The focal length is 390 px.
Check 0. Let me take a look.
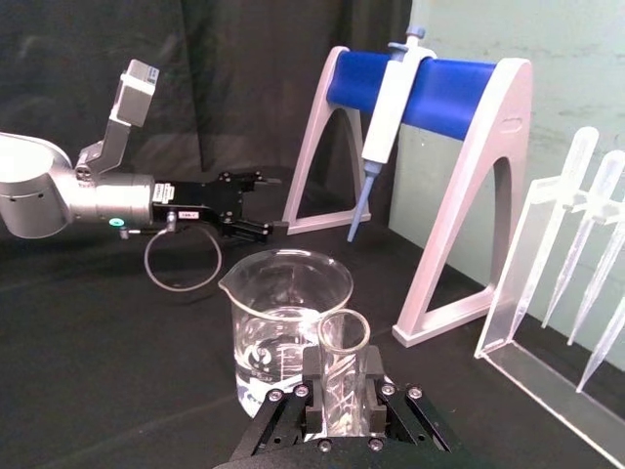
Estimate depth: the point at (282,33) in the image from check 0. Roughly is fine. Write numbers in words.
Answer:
eighty-one centimetres
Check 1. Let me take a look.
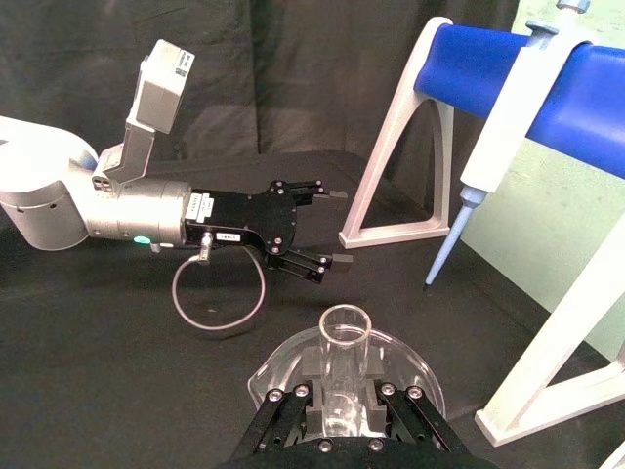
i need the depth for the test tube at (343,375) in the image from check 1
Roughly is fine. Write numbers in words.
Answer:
fourteen centimetres
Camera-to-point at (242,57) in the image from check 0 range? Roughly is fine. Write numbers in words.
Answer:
eighty centimetres
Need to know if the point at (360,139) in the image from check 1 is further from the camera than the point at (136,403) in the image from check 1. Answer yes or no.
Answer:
yes
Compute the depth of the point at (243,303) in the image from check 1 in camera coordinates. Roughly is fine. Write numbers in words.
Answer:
forty-one centimetres
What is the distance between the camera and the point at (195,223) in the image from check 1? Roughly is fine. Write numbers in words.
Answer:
thirty-three centimetres
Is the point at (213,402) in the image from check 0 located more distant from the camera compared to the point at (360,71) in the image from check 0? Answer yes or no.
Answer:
no
